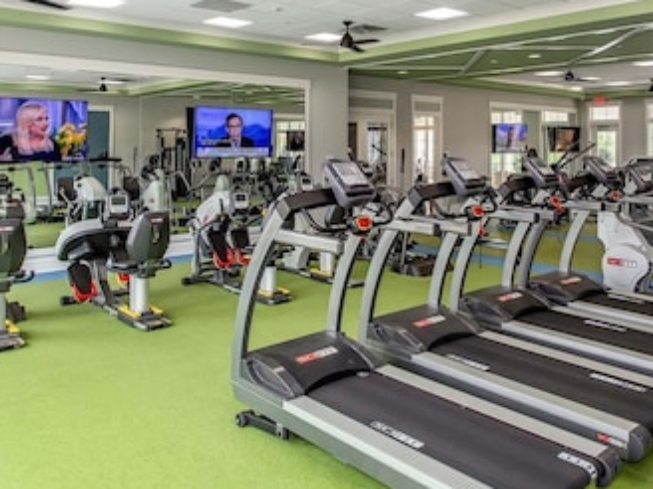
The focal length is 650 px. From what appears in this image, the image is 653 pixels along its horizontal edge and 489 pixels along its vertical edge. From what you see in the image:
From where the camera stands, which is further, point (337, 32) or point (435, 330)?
point (337, 32)

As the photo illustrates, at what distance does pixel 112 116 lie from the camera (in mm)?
8959

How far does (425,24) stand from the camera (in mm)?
8395

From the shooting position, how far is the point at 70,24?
741cm

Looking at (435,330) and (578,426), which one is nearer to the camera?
(578,426)

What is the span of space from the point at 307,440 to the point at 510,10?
20.3ft

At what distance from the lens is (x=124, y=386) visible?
4.11m

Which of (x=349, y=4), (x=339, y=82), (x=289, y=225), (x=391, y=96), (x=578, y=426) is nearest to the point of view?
(x=578, y=426)

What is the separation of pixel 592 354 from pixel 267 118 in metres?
7.32

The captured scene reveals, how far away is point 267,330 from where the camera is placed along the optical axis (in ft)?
17.4

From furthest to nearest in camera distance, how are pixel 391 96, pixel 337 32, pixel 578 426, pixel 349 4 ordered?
pixel 391 96, pixel 337 32, pixel 349 4, pixel 578 426

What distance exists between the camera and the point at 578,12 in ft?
23.1

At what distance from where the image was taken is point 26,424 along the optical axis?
357 centimetres

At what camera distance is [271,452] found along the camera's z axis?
3.17m

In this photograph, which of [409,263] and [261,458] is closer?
[261,458]

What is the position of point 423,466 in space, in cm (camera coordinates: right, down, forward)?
(37, 85, 252)

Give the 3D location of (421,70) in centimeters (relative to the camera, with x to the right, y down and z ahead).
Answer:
(171, -313, 1146)

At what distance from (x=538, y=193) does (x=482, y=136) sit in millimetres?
9471

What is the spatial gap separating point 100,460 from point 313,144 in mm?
7588

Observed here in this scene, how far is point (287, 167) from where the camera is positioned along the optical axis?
10.3 metres

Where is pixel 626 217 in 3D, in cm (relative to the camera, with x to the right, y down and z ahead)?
(279, -25, 586)

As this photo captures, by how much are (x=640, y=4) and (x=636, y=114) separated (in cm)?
1091

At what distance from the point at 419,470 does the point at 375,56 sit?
321 inches
